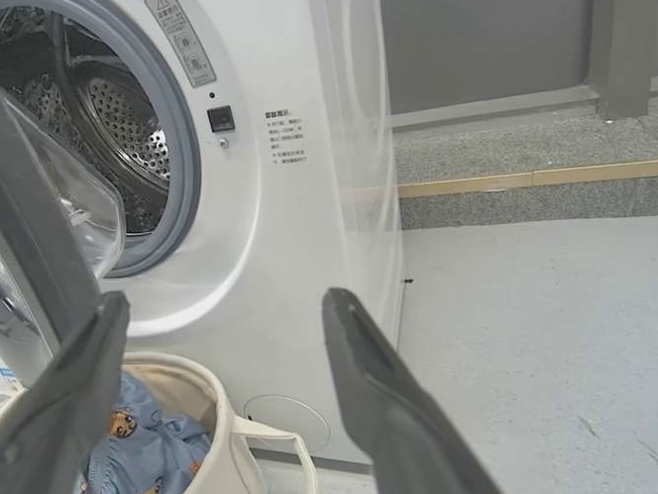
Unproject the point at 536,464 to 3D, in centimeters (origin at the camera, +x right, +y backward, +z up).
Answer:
(24.2, -64.3, -25.9)

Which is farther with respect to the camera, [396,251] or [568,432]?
[396,251]

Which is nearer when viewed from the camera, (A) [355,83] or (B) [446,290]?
(A) [355,83]

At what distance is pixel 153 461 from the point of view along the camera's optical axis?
1.545 ft

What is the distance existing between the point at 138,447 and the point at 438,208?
2.726 ft

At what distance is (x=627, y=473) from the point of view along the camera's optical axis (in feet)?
2.043

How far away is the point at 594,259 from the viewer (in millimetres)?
979

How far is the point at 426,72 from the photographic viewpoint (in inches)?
50.00

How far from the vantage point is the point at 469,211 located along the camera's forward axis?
1.122 metres

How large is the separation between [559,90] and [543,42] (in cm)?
12.3

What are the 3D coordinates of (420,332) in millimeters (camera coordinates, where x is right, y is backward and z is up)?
(147, -869, -144)

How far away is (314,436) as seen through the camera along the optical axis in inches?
24.18

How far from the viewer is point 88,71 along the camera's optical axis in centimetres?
77.6

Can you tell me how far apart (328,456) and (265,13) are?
1.695 feet

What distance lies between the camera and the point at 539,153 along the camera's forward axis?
3.671 feet

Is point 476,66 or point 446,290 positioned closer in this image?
point 446,290

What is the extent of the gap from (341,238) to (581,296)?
23.43 inches
